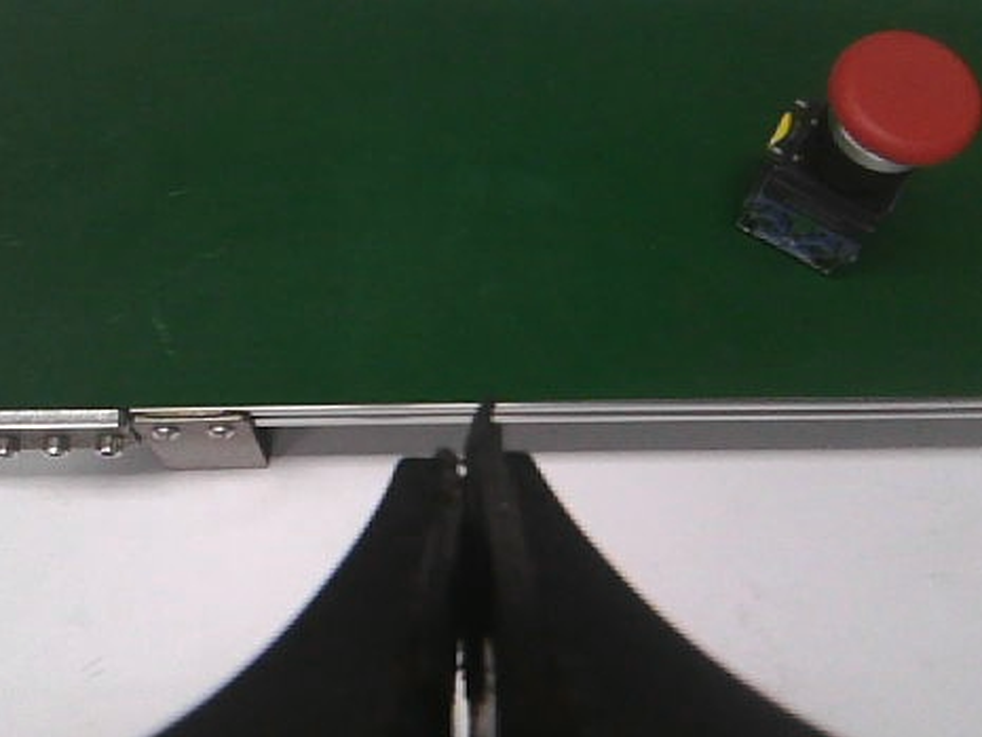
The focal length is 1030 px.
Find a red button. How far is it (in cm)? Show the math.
Position in the image: (904, 91)
Edge pixels: (836, 62), (976, 132)
Apparent size = √((976 - 836)² + (132 - 62)²) = 157 px
Real size ≈ 3.8 cm
Depth = focal length × real size / apparent size = 1030 × 3.8 / 157 = 24.9 cm
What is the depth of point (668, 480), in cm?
36.7
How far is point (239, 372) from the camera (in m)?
0.298
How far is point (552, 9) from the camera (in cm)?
35.1
